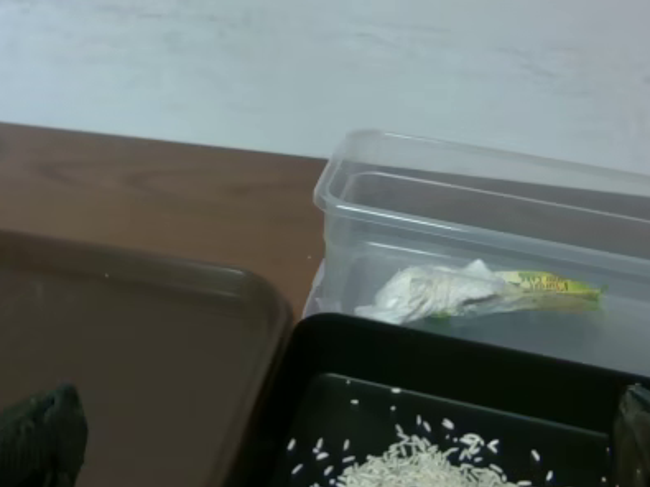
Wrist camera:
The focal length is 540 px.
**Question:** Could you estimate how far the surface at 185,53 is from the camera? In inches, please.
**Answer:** 22.5

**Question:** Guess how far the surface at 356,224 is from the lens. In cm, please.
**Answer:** 31.0

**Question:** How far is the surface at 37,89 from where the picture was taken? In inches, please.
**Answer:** 24.1

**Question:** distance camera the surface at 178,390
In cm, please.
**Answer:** 31.0

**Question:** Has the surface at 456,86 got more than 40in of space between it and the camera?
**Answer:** No.

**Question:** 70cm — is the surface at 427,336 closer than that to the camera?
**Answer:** Yes.

